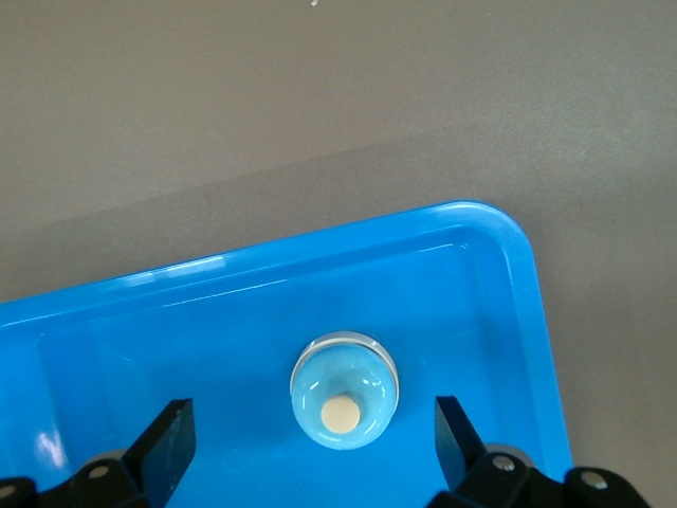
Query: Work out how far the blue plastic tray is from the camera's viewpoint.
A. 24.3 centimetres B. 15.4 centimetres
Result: A
